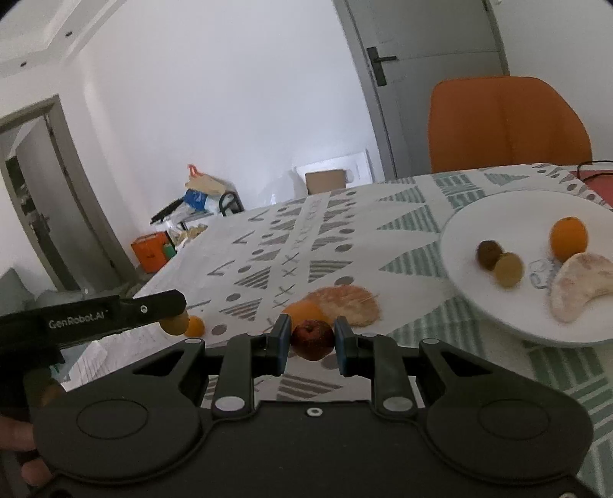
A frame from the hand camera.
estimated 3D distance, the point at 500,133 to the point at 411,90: 97 cm
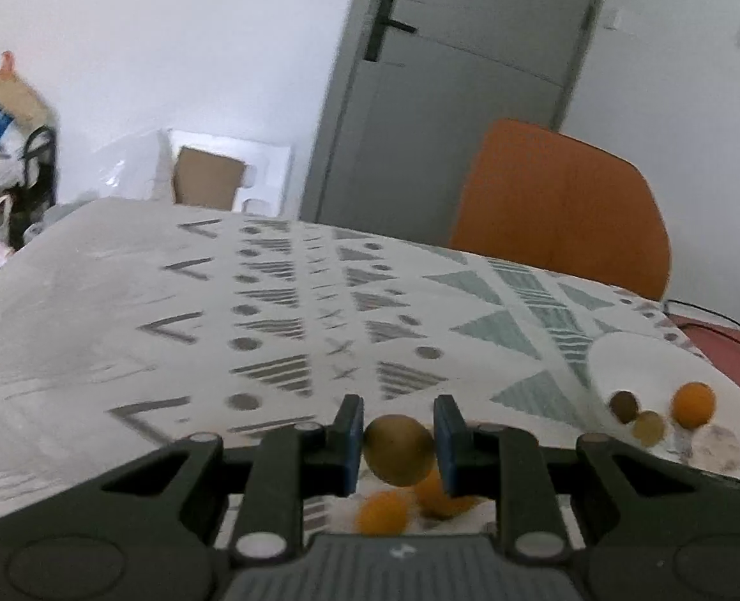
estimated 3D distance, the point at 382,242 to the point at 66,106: 160 cm
